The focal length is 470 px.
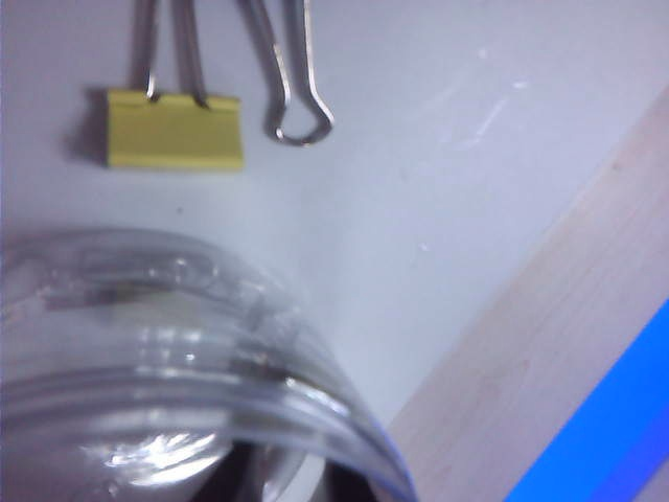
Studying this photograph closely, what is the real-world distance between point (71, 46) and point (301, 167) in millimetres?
52

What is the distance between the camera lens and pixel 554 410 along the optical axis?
10.17 inches

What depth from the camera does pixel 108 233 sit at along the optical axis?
104 millimetres

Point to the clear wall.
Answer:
[158, 346]

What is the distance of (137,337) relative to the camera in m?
0.126

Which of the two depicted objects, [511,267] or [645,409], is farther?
[645,409]

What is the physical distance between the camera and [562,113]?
0.137 m

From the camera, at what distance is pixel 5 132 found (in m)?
0.092

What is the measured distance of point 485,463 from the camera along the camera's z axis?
252 millimetres

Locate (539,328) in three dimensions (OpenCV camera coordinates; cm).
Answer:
(9.8, 3.8, 23.7)

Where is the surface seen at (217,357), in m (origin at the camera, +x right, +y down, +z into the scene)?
(-0.036, 0.030, 0.136)

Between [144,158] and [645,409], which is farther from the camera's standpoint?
[645,409]

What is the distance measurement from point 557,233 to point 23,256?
20.8 centimetres

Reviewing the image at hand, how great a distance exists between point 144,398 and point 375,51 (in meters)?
0.109

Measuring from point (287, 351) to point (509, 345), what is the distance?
0.438ft

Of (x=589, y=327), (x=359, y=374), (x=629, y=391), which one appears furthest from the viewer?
(x=629, y=391)

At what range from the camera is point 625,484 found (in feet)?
1.006

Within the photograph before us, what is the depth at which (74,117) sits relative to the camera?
9.5 cm
